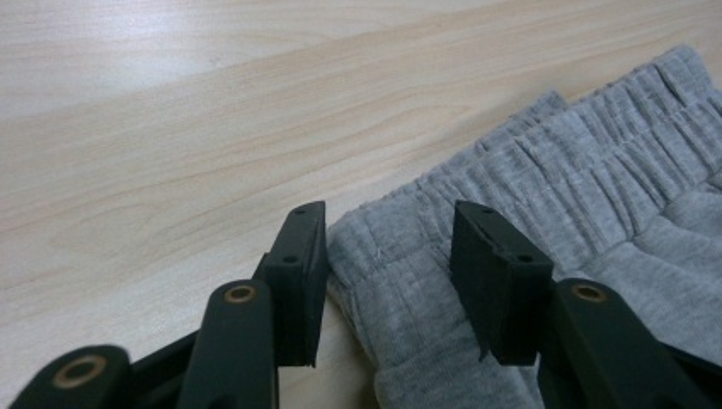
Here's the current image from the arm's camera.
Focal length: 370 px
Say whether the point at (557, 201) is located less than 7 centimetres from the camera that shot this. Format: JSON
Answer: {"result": false}
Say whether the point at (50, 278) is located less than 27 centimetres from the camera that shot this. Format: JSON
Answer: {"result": true}
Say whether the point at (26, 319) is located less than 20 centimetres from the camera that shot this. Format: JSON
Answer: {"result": true}
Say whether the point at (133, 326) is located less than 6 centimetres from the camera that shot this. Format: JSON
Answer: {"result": false}
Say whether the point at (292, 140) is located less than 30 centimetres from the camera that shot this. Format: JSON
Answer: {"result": true}
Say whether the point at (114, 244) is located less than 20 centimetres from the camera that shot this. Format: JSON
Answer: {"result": true}
